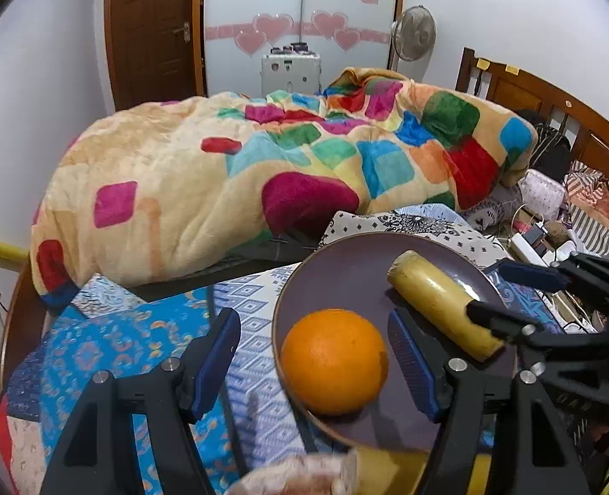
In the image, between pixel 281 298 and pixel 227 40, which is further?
pixel 227 40

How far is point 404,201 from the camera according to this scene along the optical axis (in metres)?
0.45

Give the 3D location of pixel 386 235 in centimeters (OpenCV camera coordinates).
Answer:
(7.8, -1.2, 24.1)

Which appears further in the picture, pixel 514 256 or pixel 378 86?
pixel 378 86

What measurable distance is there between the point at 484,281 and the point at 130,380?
257 millimetres

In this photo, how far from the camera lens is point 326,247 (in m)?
0.23

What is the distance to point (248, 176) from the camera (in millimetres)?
360

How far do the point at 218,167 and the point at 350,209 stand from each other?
0.23m

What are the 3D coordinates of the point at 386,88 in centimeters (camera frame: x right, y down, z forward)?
(25.0, -49.5, 67.9)

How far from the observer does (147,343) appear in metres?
0.18

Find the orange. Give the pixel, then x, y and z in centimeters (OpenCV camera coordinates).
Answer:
(334, 361), at (1.5, 5.7, 12.2)

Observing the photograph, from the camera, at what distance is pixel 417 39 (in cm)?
113.3

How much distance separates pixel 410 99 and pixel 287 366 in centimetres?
72.6

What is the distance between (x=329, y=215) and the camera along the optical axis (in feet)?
1.24

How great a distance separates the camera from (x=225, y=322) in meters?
0.10

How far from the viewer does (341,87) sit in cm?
92.1

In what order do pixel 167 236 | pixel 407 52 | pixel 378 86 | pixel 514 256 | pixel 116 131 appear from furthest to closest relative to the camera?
1. pixel 407 52
2. pixel 378 86
3. pixel 514 256
4. pixel 116 131
5. pixel 167 236

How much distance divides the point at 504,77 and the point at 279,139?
1.31 meters
